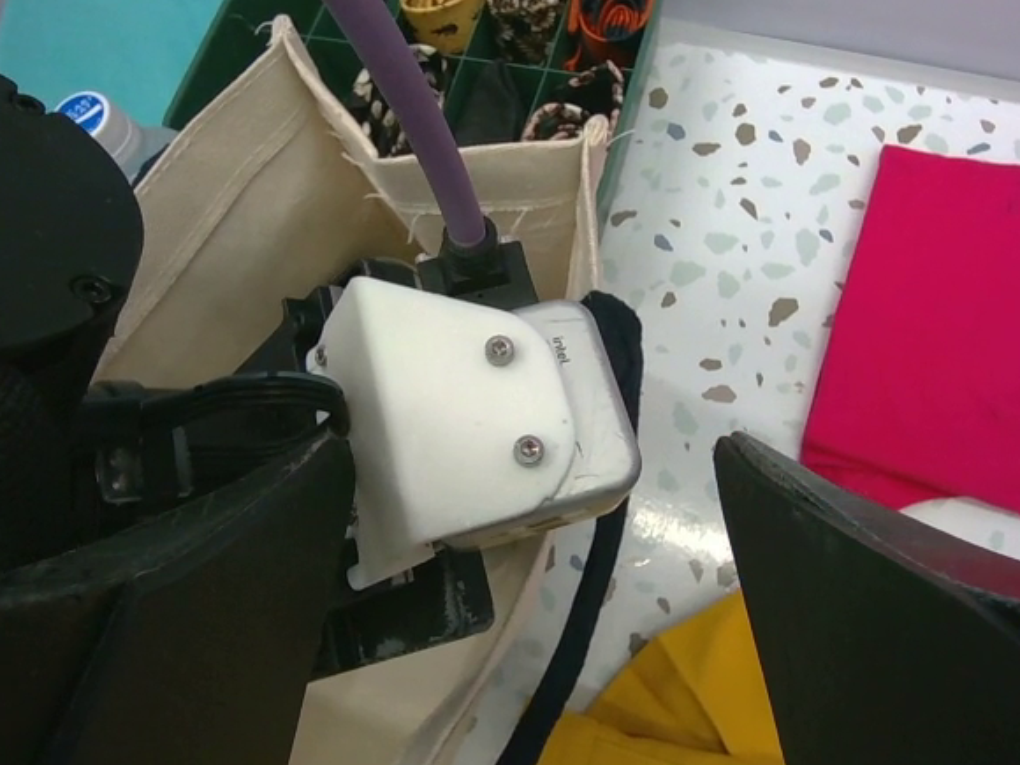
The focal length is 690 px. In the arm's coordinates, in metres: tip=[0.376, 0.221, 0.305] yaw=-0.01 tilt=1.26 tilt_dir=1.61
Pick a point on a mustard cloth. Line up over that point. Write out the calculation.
Mustard cloth: at (684, 714)
Going straight down, the gripper lands at: (533, 449)
Offset right in the picture ≈ 0.041 m
Offset up in the picture ≈ -0.075 m
Picture right, in the arm's axes = (cos(yaw), sin(yaw)) = (cos(-0.01), sin(-0.01)) = (1.000, -0.010)
Picture up, in the arm's axes = (-sin(yaw), cos(yaw)) = (0.010, 1.000)
Move = offset right * picture right + offset up * picture up = 0.041 * (1.000, -0.010) + (-0.075) * (0.010, 1.000) = (0.040, -0.075) m
Goal = tip + move = (0.376, 0.221) + (0.040, -0.075) = (0.416, 0.146) m
Distance to move = sqrt(0.040^2 + (-0.075)^2) = 0.085 m
Already lined up (within 0.02 m)? 0.085 >= 0.02, so no
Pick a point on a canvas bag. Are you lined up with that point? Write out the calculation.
Canvas bag: at (269, 196)
Going straight down, the gripper lands at: (533, 449)
Offset right in the picture ≈ -0.112 m
Offset up in the picture ≈ 0.120 m
Picture right, in the arm's axes = (cos(yaw), sin(yaw)) = (cos(-0.01), sin(-0.01)) = (1.000, -0.010)
Picture up, in the arm's axes = (-sin(yaw), cos(yaw)) = (0.010, 1.000)
Move = offset right * picture right + offset up * picture up = -0.112 * (1.000, -0.010) + 0.120 * (0.010, 1.000) = (-0.111, 0.121) m
Goal = tip + move = (0.376, 0.221) + (-0.111, 0.121) = (0.265, 0.342) m
Distance to move = sqrt((-0.111)^2 + 0.121^2) = 0.164 m
Lined up (within 0.02 m)? 0.164 >= 0.02, so no
